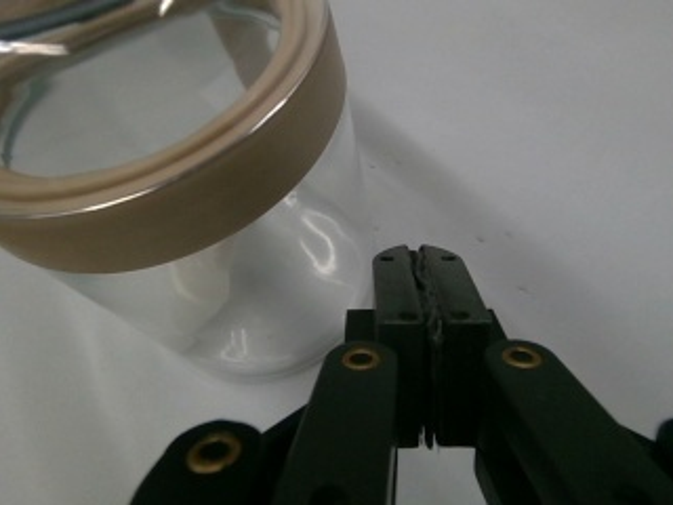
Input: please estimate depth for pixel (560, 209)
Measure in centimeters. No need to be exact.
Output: 16 centimeters
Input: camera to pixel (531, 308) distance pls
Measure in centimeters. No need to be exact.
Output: 14 centimeters
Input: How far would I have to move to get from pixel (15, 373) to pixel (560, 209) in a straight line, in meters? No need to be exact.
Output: 0.20 meters
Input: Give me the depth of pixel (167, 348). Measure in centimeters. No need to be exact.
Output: 16 centimeters
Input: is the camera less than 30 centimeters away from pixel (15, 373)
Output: Yep
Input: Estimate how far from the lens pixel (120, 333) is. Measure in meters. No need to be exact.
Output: 0.16 meters
